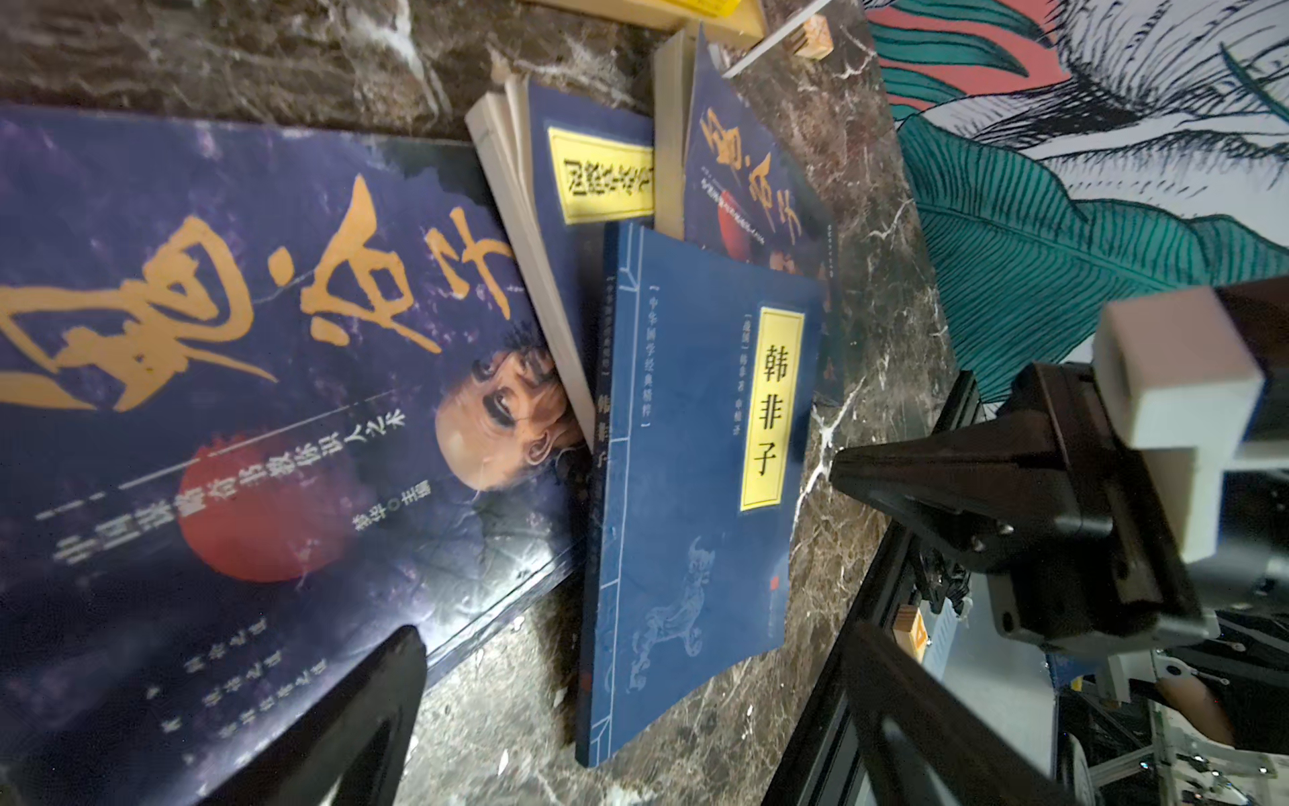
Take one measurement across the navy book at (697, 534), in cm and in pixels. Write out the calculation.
True size ≈ 18.1 cm
Edge pixels: (687, 693), (715, 255)
Size in the image = √((715 − 687)² + (693 − 255)²) = 439 px
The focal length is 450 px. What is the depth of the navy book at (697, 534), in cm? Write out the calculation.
Distance from the camera = focal length × true size / size in the image = 450 × 18.1 / 439 = 18.6 cm
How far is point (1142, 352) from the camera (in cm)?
12.2
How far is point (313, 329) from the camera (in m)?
0.119
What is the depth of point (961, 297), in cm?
66.4
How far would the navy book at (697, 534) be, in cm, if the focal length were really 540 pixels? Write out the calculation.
Distance from the camera = focal length × true size / size in the image = 540 × 18.1 / 439 = 22.3 cm
